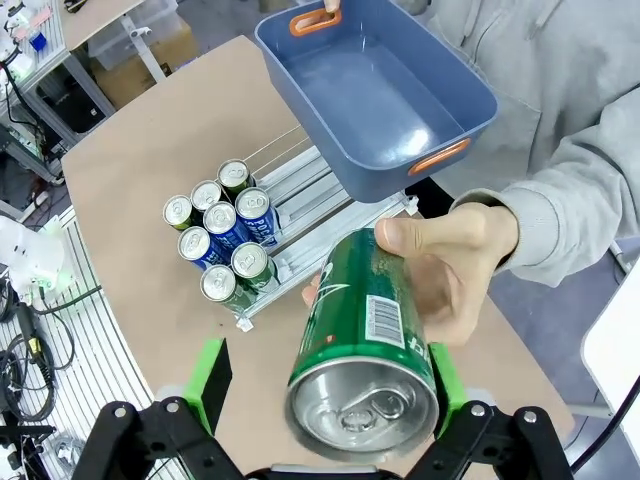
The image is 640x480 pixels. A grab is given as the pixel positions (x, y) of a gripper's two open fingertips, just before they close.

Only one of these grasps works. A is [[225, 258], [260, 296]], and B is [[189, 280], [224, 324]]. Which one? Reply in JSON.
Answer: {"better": "A", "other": "slips"}

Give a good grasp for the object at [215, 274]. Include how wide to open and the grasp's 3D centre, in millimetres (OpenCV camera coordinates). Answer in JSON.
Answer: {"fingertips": [[215, 310], [228, 263]], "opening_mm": 73, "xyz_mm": [-142, 56, 514]}

